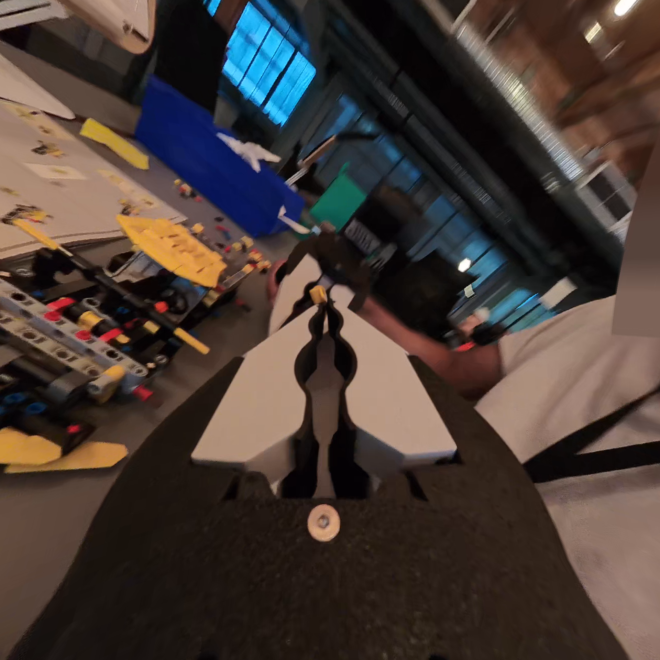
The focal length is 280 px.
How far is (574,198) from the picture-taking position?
318.2cm

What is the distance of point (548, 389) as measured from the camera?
31.5cm

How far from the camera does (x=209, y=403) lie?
78mm

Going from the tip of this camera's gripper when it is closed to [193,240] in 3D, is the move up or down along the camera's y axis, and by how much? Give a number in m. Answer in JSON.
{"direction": "up", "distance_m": 0.057}

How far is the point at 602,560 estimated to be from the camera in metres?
0.19

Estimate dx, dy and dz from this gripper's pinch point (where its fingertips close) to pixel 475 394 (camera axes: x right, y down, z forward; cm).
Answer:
(23.3, 11.8, 28.9)

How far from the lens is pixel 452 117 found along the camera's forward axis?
4.63 meters

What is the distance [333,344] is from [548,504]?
0.29 metres

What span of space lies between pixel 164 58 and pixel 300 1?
5.01 m

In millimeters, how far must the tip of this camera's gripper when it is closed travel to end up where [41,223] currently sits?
226

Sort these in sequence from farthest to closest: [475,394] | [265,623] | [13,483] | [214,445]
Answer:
[475,394], [13,483], [214,445], [265,623]

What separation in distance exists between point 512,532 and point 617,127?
16.412 ft

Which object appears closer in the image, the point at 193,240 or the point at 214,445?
the point at 214,445

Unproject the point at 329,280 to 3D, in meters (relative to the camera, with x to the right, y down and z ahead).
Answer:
(0.000, -0.056, 0.310)

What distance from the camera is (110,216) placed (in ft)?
0.91

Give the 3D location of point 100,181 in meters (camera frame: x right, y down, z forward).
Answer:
(-0.258, -0.167, 0.311)

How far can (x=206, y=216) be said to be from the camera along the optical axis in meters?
0.46

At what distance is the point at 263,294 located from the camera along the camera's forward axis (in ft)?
1.28

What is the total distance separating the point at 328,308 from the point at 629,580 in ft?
0.87

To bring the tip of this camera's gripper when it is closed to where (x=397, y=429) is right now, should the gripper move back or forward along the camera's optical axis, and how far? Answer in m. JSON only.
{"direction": "back", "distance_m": 0.082}

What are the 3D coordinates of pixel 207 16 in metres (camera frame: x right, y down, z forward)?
(-0.499, -1.271, 1.124)

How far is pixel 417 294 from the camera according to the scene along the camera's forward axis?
1352 millimetres

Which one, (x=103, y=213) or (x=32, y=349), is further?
(x=103, y=213)

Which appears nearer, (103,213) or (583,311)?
(103,213)

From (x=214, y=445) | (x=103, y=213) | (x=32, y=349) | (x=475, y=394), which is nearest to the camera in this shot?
(x=214, y=445)

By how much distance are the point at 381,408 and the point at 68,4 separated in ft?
1.62

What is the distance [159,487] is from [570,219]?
21.276ft
